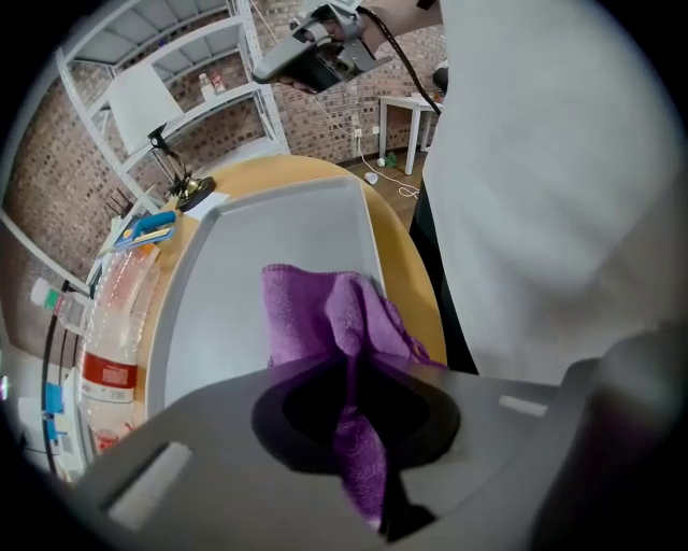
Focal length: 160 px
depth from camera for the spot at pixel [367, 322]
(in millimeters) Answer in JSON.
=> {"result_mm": 112}
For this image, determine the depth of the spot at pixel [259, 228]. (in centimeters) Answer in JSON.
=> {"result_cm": 19}
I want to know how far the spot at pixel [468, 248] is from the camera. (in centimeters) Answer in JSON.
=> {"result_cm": 12}
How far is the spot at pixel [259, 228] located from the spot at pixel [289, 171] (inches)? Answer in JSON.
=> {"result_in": 7}
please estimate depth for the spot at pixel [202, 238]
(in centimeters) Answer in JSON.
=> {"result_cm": 20}
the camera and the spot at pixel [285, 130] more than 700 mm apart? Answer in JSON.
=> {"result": true}
